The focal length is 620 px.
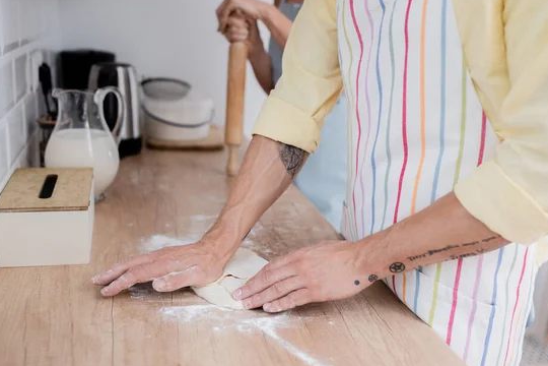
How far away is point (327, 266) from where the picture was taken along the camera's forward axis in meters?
0.76

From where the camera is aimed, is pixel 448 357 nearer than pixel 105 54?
Yes

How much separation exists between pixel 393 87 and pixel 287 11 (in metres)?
0.98

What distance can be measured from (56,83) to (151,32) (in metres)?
0.35

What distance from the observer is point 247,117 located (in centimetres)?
208

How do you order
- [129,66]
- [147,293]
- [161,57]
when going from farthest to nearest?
[161,57] > [129,66] > [147,293]

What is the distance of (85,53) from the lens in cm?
167

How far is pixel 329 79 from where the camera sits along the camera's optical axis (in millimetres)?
977

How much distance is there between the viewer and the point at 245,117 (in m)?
2.07

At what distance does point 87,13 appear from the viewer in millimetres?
1780

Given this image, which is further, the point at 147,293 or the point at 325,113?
the point at 325,113

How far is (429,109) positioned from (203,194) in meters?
0.62

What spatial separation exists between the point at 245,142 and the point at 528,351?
1435 millimetres

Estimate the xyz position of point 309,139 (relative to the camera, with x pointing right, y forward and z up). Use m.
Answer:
(0.05, 0.97, 0.07)

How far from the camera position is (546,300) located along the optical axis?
2437 mm

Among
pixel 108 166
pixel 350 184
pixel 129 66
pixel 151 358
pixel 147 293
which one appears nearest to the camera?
pixel 151 358

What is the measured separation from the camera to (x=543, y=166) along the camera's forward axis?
62cm

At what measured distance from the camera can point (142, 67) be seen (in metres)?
1.86

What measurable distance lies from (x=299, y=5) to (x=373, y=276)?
1.07m

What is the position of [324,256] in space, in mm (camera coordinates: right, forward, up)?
(62, 770, -91)

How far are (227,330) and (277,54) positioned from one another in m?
1.12

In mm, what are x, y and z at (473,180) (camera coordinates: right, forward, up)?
(211, 658, 3)

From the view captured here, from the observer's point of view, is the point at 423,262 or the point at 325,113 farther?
the point at 325,113
